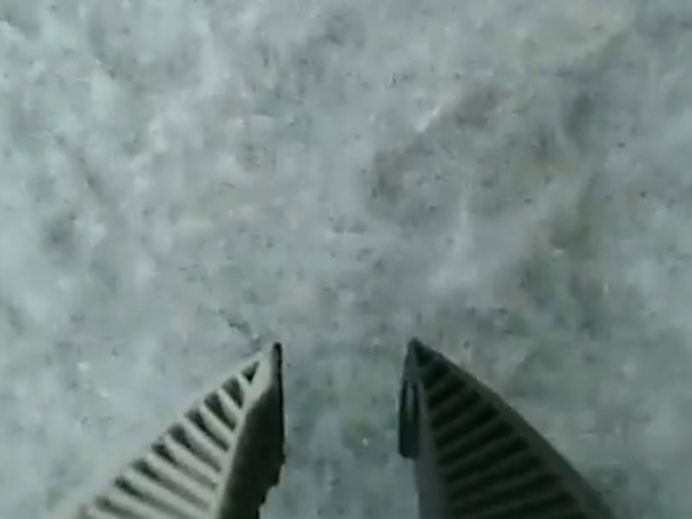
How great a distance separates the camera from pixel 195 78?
16.2 cm

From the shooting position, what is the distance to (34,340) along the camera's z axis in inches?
5.89

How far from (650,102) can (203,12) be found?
95mm

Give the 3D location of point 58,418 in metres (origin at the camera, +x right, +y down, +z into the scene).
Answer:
(-0.054, 0.030, 0.146)

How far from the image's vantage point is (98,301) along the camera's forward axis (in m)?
0.151

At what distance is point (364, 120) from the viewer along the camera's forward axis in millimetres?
157

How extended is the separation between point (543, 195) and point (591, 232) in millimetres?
12

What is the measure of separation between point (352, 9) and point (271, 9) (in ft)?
0.057

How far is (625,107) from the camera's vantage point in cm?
15.4

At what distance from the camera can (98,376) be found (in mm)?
147

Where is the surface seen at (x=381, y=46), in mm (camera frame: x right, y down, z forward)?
(7, -44, 161)

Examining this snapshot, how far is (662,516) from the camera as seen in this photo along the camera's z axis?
134 millimetres

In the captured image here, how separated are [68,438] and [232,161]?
6.2cm

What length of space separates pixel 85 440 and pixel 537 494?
0.088m

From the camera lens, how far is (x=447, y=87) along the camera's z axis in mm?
158

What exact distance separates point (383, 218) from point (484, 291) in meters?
0.025

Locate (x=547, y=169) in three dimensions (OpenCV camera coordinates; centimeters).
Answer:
(4.0, -1.8, 15.2)

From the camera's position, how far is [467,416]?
0.112 m
